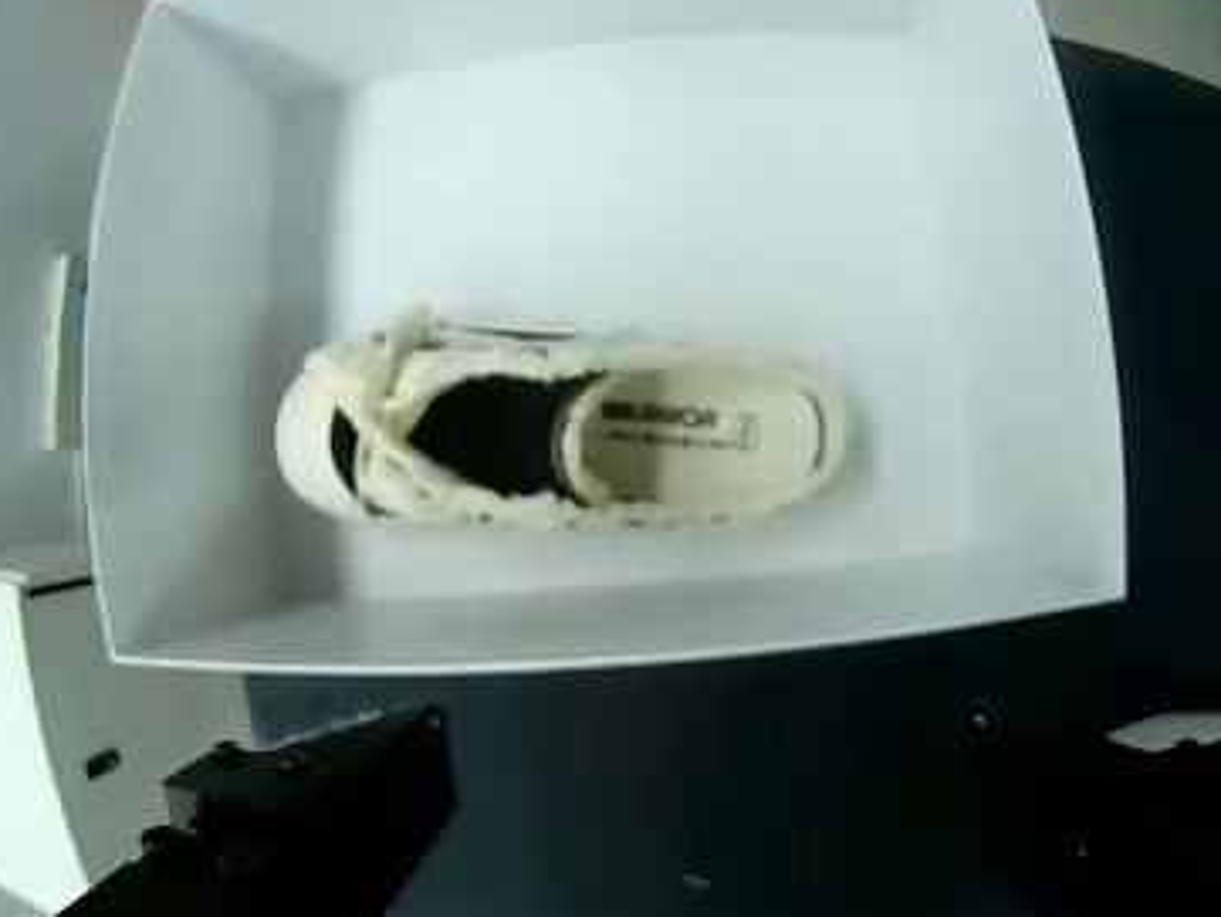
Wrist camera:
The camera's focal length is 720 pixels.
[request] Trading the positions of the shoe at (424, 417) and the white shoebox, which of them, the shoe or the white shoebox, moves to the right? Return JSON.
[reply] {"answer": "the shoe"}
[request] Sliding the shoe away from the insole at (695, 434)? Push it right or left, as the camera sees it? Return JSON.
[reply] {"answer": "left"}
